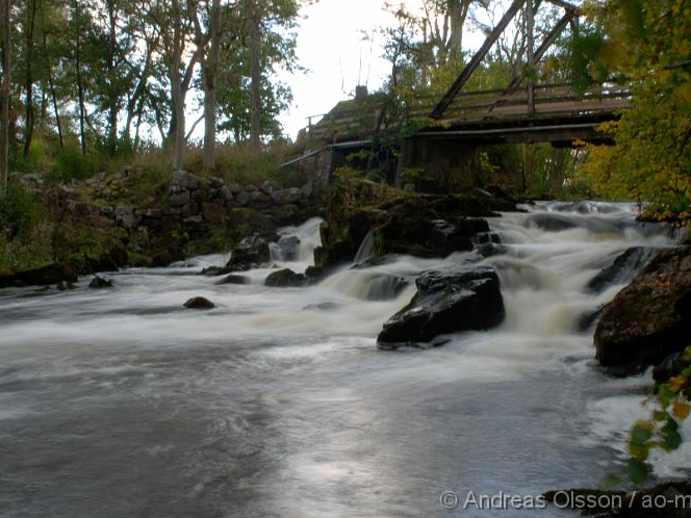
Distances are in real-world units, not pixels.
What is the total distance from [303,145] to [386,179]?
4.82 metres

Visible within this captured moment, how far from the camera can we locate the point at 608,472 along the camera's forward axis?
171 inches

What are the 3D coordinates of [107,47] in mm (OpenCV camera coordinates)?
(-11524, -10277, 35388)

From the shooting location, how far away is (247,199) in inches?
897

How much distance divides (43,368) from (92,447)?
3.01 m

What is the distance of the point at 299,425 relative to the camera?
18.0 ft

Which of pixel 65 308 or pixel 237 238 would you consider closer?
pixel 65 308

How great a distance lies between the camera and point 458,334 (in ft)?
28.5

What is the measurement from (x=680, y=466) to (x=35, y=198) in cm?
2016

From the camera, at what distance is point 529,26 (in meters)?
27.1

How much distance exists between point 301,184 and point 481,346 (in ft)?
57.0

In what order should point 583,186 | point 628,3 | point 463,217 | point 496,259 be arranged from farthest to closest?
point 583,186, point 463,217, point 496,259, point 628,3

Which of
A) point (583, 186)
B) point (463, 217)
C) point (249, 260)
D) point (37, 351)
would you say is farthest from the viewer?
point (583, 186)

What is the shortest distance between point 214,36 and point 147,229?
7066mm

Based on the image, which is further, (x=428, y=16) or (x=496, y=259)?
(x=428, y=16)

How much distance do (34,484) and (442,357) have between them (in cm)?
460

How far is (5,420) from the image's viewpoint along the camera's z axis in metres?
5.65

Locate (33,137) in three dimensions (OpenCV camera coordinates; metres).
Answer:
(-16.34, -6.36, 38.42)

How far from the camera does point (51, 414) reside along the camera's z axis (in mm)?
5794

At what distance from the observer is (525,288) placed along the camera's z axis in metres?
10.6

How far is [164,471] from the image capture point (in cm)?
450

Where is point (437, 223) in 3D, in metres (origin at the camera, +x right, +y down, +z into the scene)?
(1.85, -0.72, 14.39)

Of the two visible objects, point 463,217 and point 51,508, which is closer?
point 51,508
